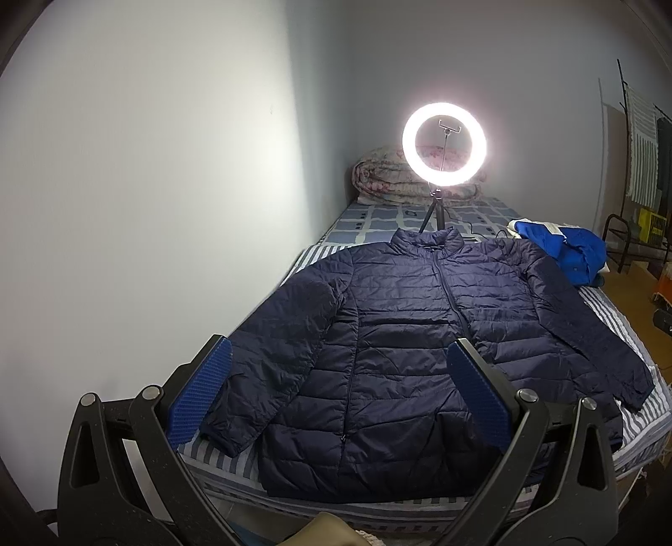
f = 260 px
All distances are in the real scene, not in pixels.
The straight-line distance between point <493, 166> and point <131, 195> is 202.8 cm.
The 3D distance between point <299, 452> and point <252, 464> comes to 7.1 cm.
Point <356, 169> and point <385, 443> sit about 131.1 cm from each other.
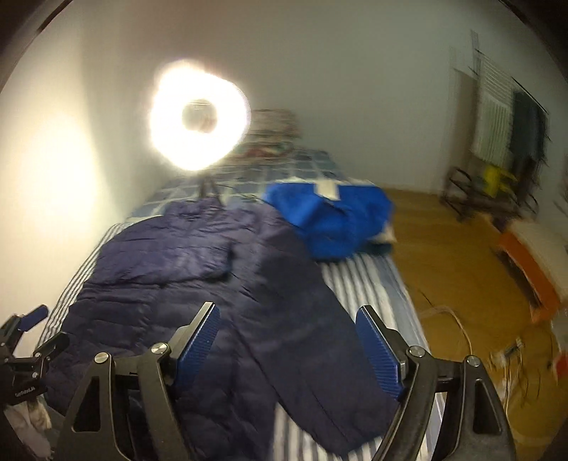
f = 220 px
The straight-line distance between point <399, 296> and point <376, 195> is 26.7 cm.
The 3D distance between point <260, 256> and point <275, 120> comes to 92.5 cm.
Point <119, 161> and point <274, 90> sit about 119.8 cm from each other.
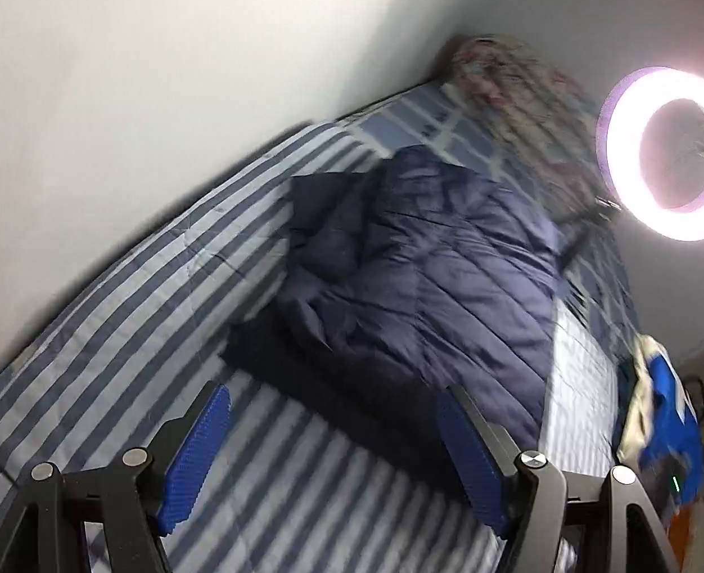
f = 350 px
The straight-line distance between point <248, 459> and point <351, 200> is 26.8 cm.
The 3D distance between point <406, 569> and point <410, 433> comes to 12.0 cm.
Point <382, 211> and point <118, 289> sit about 24.5 cm from each other.
